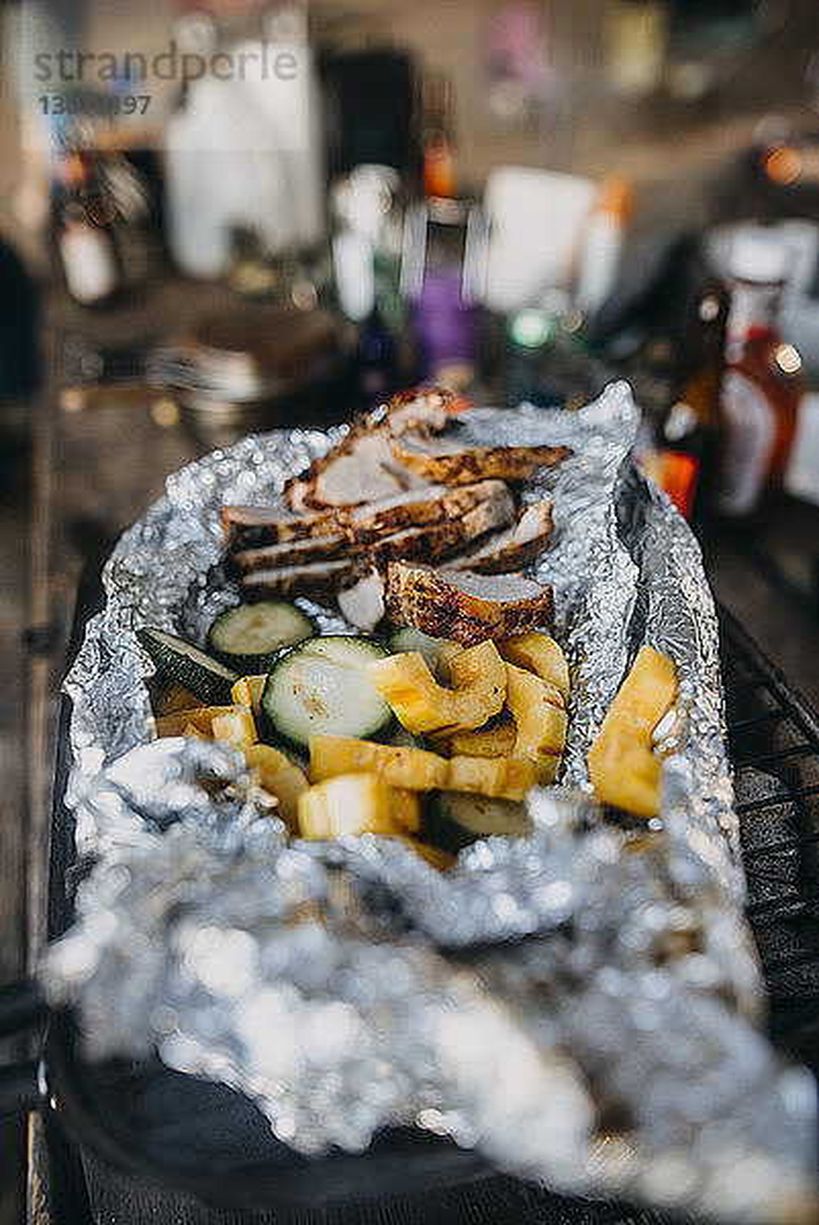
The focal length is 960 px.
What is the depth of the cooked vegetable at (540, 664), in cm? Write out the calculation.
Edge pixels: (499, 643), (569, 692)
Physical size ≈ 3.1 cm
Size in the image = √((569 − 499)² + (692 − 643)²) = 85 px
Distance = focal length × physical size ÷ size in the image = 960 × 3.1 ÷ 85 = 35.0 cm
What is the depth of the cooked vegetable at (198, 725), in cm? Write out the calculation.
Edge pixels: (157, 734), (231, 710)
Physical size ≈ 2.6 cm
Size in the image = √((231 − 157)² + (734 − 710)²) = 78 px
Distance = focal length × physical size ÷ size in the image = 960 × 2.6 ÷ 78 = 32.0 cm
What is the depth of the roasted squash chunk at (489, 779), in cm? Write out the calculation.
Edge pixels: (446, 772), (537, 782)
Physical size ≈ 2.8 cm
Size in the image = √((537 − 446)² + (782 − 772)²) = 92 px
Distance = focal length × physical size ÷ size in the image = 960 × 2.8 ÷ 92 = 29.2 cm
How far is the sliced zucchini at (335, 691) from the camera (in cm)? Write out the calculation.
Edge pixels: (260, 706), (389, 706)
Physical size ≈ 4.3 cm
Size in the image = 389 − 260 = 129 px
Distance = focal length × physical size ÷ size in the image = 960 × 4.3 ÷ 129 = 32.0 cm
